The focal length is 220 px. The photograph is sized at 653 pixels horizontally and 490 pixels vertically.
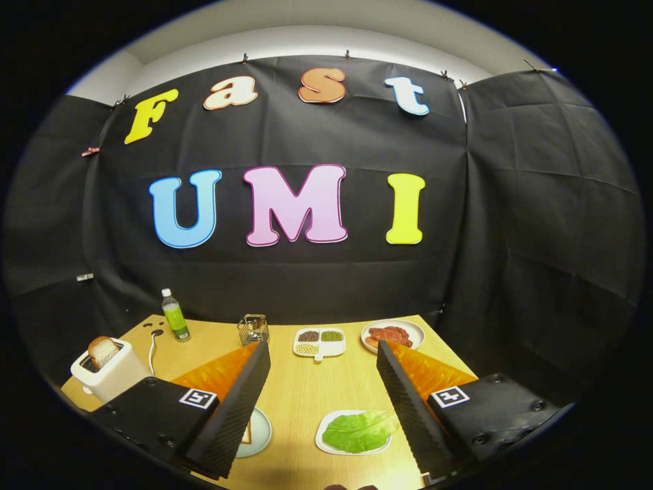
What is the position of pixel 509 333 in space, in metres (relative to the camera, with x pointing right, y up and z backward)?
(0.753, -0.403, -0.609)

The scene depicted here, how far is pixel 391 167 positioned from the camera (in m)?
0.797

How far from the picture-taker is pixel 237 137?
0.719 meters

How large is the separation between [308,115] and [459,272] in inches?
39.78

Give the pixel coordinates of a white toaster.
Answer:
(107,377)

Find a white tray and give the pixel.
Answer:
(327, 447)

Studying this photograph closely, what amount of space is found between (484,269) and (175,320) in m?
1.220

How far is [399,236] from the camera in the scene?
33.13 inches

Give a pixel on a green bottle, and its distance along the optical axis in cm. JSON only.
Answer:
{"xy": [175, 314], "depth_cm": 57.4}

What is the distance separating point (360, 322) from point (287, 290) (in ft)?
1.015

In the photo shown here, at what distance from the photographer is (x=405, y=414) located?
0.228 ft

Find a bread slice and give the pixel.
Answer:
[247, 433]

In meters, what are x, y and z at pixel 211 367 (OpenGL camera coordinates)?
(-0.065, -0.079, -0.095)

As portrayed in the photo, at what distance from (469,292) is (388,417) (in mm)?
768

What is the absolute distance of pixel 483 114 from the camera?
68.2cm

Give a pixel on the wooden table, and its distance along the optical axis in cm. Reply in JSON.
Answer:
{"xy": [301, 391], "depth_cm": 41.6}

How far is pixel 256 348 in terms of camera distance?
126mm

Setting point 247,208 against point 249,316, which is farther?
point 247,208

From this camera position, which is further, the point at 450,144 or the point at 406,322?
the point at 450,144

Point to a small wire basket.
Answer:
(253,329)

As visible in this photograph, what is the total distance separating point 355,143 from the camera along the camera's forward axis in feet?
2.525

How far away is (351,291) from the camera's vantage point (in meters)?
0.850

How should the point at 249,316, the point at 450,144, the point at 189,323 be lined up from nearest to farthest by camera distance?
the point at 249,316 < the point at 189,323 < the point at 450,144
